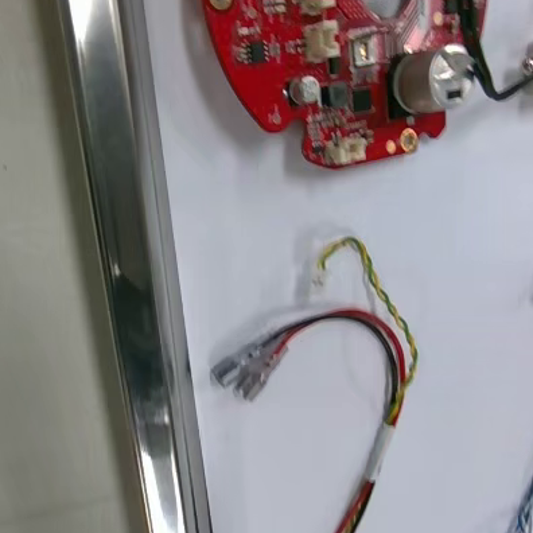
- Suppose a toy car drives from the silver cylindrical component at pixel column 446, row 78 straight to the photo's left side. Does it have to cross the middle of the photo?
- yes
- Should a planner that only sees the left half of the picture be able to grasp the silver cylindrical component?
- no
